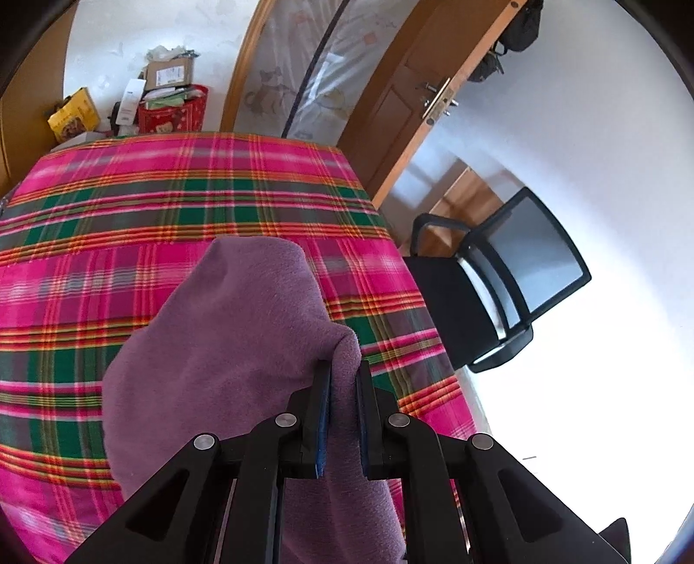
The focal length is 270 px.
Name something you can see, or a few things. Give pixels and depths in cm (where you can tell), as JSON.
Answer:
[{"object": "purple fleece garment", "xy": [225, 347], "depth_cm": 13.9}, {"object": "wooden door", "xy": [416, 86]}, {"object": "black office chair", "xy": [499, 286], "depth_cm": 97.1}]

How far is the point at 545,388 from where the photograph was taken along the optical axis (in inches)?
33.39

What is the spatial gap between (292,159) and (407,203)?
1105mm

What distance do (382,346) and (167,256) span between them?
0.959 feet

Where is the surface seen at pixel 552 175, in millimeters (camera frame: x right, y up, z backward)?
(802, 474, -727)

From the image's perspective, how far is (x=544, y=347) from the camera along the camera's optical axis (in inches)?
33.70

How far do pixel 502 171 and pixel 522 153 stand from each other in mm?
129

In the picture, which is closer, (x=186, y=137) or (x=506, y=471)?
(x=506, y=471)

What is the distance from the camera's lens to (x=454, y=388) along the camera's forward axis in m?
0.34

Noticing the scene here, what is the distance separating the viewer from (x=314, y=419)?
0.263 feet

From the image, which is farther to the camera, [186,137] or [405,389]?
[186,137]

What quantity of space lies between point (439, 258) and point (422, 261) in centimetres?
11.7

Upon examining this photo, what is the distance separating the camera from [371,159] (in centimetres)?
110.6

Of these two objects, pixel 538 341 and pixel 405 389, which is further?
pixel 538 341

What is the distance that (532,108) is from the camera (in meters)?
0.69

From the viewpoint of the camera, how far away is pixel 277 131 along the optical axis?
4.957 feet

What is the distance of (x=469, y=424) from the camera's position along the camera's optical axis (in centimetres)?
31.9

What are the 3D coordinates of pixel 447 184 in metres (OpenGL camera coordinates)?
(0.509, 0.571, -1.191)
